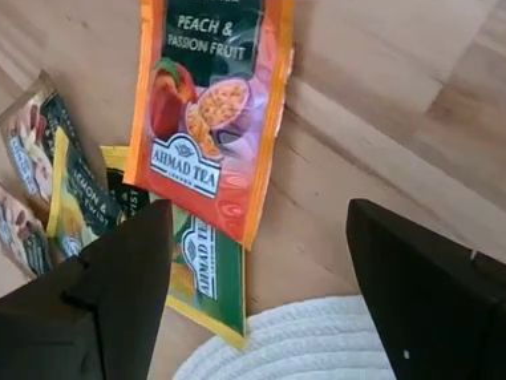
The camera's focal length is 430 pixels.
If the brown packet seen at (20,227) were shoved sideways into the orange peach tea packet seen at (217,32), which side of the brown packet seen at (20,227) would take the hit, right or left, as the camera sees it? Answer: Right.
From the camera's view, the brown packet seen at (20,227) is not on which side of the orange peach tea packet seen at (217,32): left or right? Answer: Right.
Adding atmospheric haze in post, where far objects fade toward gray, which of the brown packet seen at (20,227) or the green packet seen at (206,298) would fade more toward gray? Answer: The brown packet.
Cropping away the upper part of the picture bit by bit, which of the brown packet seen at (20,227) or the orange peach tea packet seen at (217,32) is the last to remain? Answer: The brown packet.
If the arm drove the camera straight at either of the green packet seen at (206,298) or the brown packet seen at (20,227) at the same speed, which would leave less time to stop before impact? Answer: The green packet.
